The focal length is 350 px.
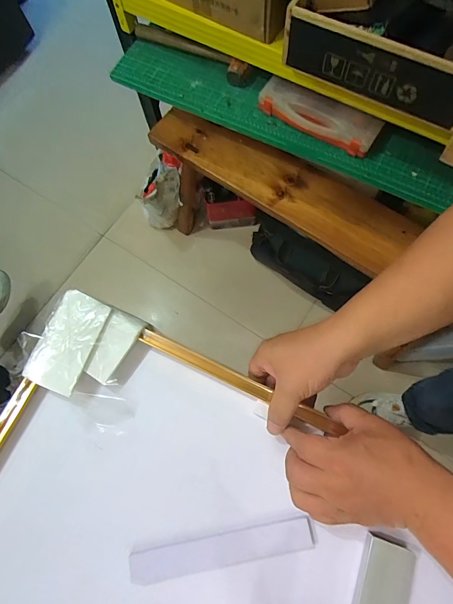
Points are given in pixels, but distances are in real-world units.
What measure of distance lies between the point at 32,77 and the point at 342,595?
2462 mm

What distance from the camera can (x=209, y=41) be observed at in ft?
2.49

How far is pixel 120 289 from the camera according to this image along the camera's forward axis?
4.126 ft

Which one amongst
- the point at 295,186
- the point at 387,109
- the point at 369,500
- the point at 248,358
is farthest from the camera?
the point at 248,358

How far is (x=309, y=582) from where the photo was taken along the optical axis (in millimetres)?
352

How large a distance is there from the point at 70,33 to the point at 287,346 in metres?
2.35

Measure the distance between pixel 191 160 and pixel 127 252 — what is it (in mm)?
508

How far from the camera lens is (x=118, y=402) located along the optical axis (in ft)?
1.33

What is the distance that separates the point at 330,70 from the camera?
62.9cm

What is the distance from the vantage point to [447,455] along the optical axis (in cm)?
108.3

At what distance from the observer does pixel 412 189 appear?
27.80 inches

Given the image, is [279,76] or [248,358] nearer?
[279,76]

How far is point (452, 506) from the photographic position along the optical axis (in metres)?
0.27

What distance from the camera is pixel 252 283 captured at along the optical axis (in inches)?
49.42

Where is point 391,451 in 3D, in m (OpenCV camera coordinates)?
(0.141, 0.128, 0.299)

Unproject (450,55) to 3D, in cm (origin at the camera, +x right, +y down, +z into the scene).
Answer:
(35.2, -38.8, 55.0)

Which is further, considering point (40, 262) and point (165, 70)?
point (40, 262)

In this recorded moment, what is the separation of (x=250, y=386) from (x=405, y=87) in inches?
21.74

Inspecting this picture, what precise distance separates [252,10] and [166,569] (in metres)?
0.88

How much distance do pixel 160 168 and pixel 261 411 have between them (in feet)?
3.31

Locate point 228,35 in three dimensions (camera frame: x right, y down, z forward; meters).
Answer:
(0.005, -0.550, 0.722)

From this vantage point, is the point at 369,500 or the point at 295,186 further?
the point at 295,186

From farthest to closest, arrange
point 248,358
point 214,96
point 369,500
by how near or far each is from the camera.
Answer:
point 248,358 > point 214,96 > point 369,500
